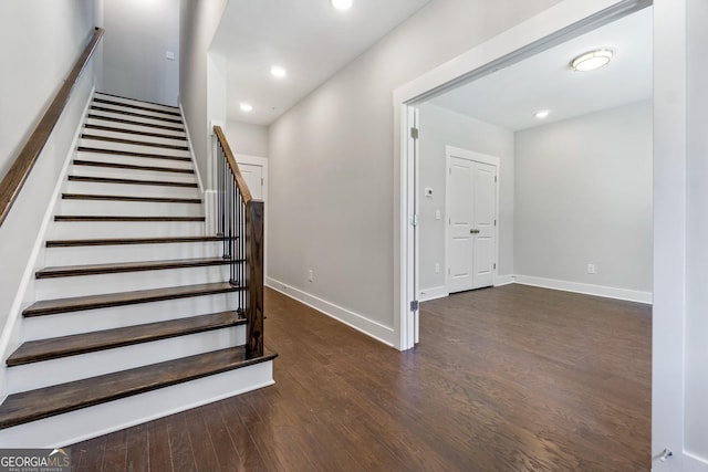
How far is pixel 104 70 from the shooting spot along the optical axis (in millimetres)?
5121

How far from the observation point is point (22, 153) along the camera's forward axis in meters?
1.38

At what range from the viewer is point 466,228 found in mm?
4652

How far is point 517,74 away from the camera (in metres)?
3.21

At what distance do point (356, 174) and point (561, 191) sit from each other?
3599 mm

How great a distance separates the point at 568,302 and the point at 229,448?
13.8ft

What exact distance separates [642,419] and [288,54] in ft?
11.9

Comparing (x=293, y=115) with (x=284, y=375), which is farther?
(x=293, y=115)

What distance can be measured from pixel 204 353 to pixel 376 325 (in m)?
1.40

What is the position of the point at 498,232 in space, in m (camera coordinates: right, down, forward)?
(2.41, -0.06, 5.16)

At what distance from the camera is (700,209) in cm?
115

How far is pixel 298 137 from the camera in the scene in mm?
4145

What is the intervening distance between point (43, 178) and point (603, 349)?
4226 millimetres

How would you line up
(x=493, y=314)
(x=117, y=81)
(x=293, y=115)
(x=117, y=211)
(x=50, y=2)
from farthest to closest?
(x=117, y=81) > (x=293, y=115) > (x=493, y=314) > (x=117, y=211) > (x=50, y=2)

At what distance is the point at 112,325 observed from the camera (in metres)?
1.87

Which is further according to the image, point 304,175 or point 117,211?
point 304,175

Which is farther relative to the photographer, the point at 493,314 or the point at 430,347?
the point at 493,314

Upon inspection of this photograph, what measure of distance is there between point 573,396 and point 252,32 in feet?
11.5

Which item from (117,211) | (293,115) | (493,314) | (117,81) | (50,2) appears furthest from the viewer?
(117,81)

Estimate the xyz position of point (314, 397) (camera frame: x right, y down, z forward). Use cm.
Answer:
(-23, 95, 182)

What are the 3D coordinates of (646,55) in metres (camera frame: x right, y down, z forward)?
(2.67, -1.65, 2.82)

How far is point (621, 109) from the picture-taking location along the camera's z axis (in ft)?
13.5

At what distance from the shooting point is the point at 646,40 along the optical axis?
8.45ft
